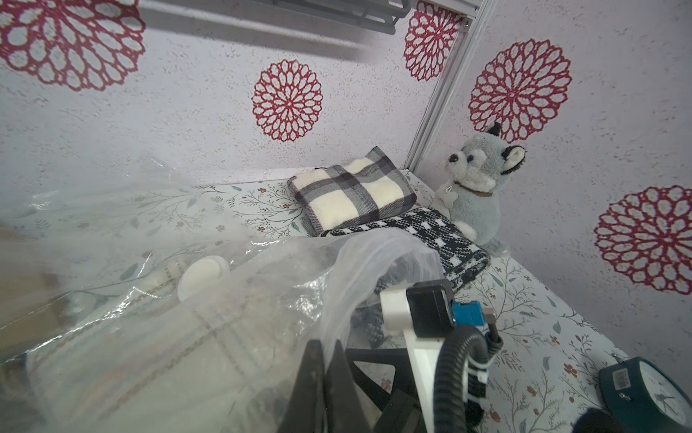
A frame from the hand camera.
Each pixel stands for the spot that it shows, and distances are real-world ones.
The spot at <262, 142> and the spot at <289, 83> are 0.13 m apart.
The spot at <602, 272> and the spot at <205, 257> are 0.73 m apart.
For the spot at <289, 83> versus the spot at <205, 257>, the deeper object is the spot at <289, 83>.
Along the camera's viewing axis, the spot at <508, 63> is 0.56 m out.
